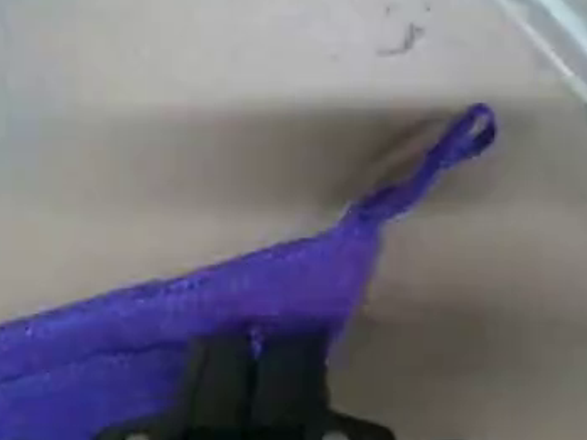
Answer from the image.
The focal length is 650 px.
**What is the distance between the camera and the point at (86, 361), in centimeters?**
roughly 20.2 centimeters

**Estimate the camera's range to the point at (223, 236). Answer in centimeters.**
roughly 19.4 centimeters

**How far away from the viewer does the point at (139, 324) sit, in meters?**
roughly 0.197 meters

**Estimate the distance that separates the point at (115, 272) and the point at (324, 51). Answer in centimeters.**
roughly 9.1 centimeters

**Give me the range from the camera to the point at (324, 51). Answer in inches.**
roughly 7.0 inches

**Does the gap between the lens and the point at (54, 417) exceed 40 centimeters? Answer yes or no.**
no

